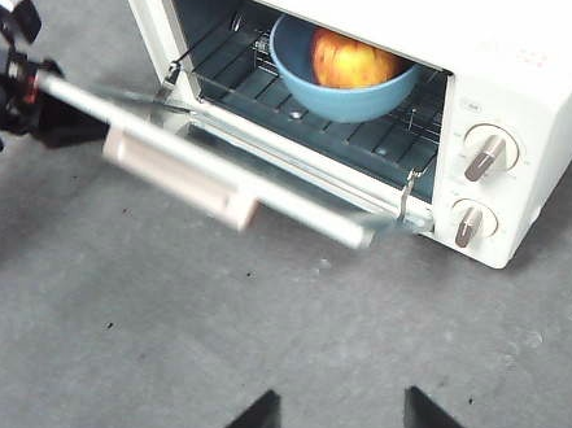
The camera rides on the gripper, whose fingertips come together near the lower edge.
Measured at the fingertips, my distance to the blue bowl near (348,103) is 0.332 m.
Measured at the fingertips, my distance to the oven is 0.275 m.
Measured at the fingertips, my distance to the apple is 0.339 m.
